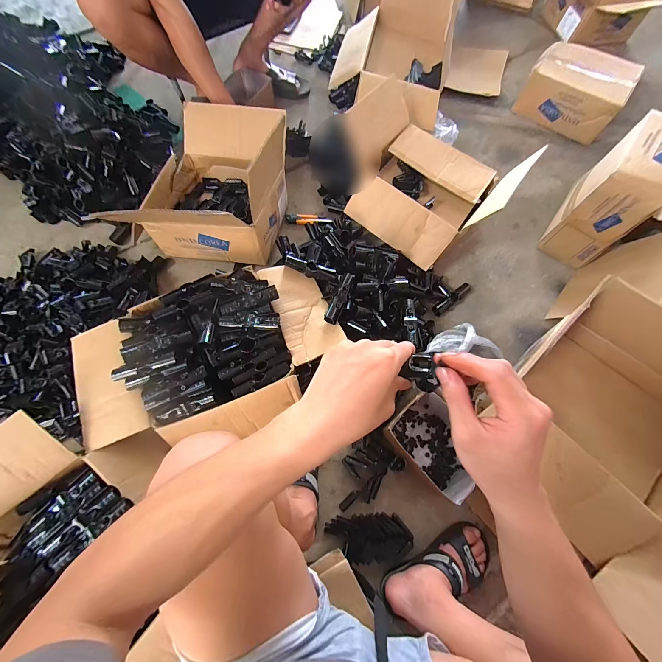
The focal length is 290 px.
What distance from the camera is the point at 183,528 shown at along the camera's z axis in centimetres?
22.5

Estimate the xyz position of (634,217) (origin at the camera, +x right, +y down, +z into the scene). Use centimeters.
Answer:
(76.0, -28.3, 72.9)

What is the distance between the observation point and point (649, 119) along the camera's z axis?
0.797 meters

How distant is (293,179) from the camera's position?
0.995 metres

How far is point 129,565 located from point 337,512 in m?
0.528

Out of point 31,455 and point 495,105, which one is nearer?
point 31,455

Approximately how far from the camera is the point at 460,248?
93.2 cm

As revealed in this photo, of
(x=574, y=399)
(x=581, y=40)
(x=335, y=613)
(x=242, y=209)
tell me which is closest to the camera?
(x=335, y=613)

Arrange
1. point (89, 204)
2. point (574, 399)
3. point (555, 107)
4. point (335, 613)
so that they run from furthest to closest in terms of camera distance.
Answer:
point (555, 107)
point (89, 204)
point (574, 399)
point (335, 613)

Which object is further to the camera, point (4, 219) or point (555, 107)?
point (555, 107)

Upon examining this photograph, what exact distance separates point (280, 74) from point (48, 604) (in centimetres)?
152.9

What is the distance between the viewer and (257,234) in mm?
746

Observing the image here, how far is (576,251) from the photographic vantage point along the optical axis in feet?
2.827

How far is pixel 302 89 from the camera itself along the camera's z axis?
1.177 m

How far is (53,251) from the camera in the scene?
0.855m

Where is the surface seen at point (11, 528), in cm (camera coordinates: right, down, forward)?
(-62.1, 38.4, 56.5)

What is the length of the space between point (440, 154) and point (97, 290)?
106.5 cm

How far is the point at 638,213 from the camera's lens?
0.709 meters

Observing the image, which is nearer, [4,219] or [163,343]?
[163,343]

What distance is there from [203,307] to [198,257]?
0.276 meters

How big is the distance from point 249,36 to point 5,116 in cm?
86.3

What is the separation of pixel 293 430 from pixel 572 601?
28.3cm

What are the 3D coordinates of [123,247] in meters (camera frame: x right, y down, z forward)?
(-0.612, -0.246, 0.860)
